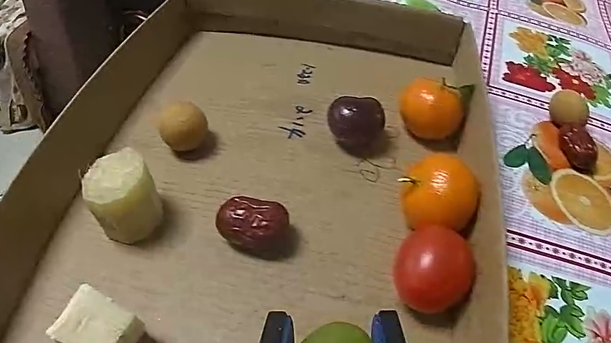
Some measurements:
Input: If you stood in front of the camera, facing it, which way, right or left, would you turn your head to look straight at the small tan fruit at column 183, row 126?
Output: Right.
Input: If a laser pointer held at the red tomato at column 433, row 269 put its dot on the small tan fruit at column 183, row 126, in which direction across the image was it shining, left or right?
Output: Left.
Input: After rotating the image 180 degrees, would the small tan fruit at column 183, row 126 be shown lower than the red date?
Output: Yes.
